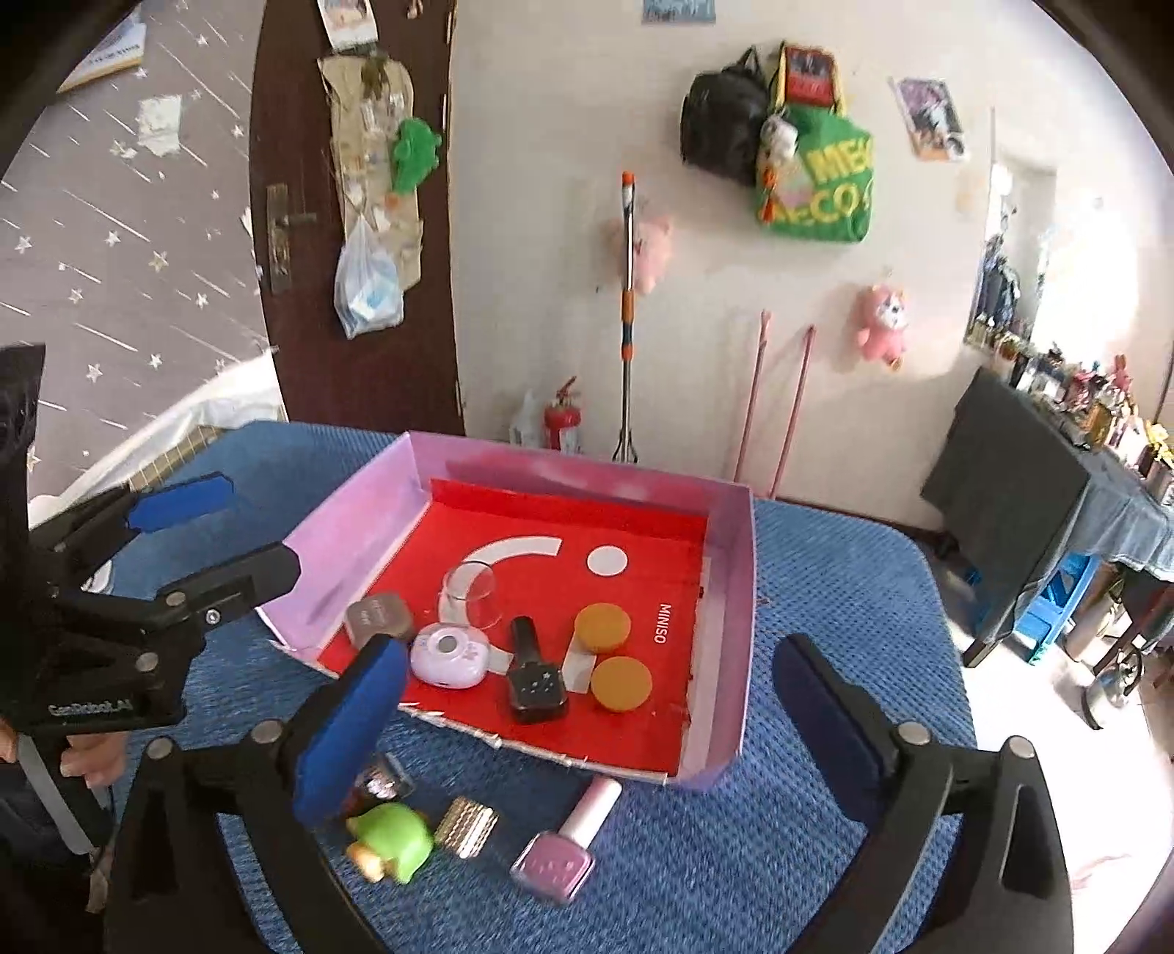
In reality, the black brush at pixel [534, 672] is three centimetres wide.
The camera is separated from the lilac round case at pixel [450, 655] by twenty-six centimetres.
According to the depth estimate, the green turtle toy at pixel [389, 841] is sixteen centimetres from the camera.
